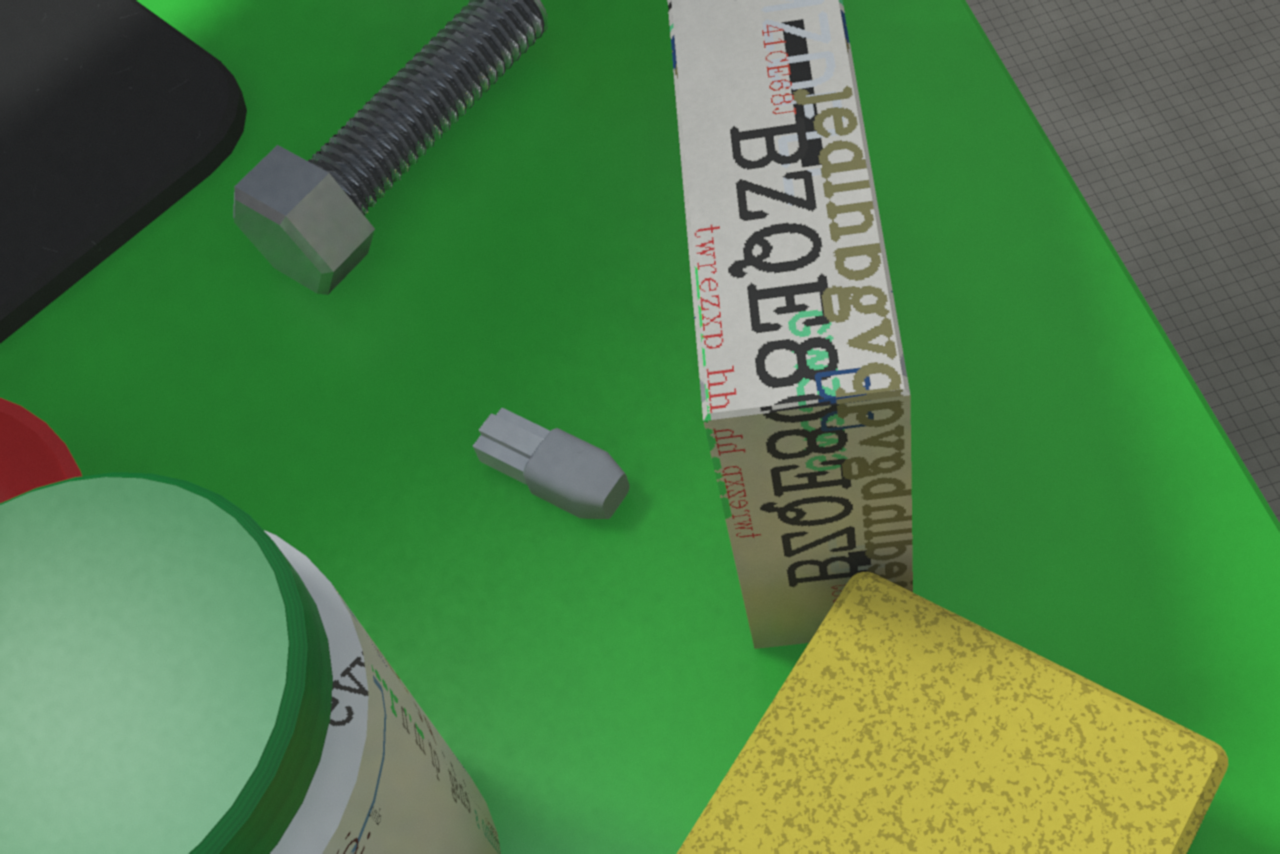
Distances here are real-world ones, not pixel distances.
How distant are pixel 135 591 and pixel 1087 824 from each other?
0.157 m

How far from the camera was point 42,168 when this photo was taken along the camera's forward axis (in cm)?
41.9

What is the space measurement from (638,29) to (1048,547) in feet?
0.617

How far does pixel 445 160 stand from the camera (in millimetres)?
412

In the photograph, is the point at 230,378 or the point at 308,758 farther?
the point at 230,378

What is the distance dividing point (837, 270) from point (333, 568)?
14.8 centimetres

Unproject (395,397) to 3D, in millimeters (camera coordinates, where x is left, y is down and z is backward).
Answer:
(59, -7, -373)

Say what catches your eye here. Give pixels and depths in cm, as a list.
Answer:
- box (791, 307): 25.7 cm

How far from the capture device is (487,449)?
0.350 metres

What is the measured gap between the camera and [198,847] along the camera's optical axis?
19.9cm

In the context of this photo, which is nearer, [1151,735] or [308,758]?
[308,758]

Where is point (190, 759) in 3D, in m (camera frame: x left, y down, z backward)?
(0.059, 0.044, -0.206)

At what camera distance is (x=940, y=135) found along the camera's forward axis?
39.0cm

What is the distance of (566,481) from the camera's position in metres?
0.339

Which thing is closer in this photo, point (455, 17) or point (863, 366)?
point (863, 366)

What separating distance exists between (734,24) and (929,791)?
0.474 feet

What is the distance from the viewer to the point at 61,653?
217 mm

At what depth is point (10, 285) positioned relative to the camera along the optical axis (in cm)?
39.8
